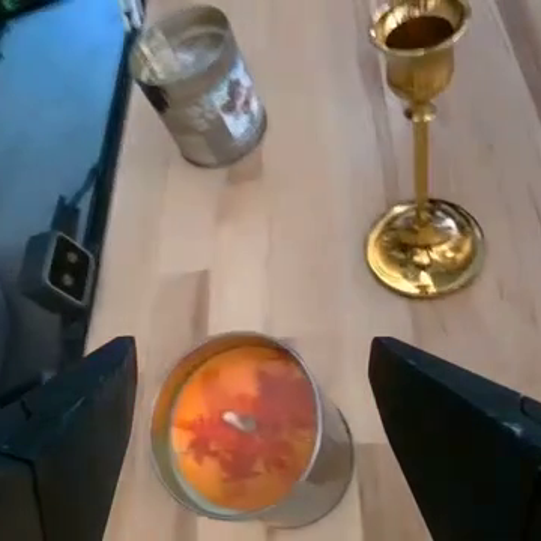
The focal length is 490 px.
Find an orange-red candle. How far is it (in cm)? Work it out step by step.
Location: (245, 414)
Edges: (244, 347), (244, 511)
Size in the image = 511 − 347 = 164 px
Real size ≈ 6.7 cm
Distance = focal length × real size / size in the image = 490 × 6.7 / 164 = 20.0 cm
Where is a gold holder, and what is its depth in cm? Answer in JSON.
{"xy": [426, 239], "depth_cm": 28.2}
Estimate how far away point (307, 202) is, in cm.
34.2
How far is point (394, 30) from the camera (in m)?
0.174
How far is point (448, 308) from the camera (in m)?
0.274
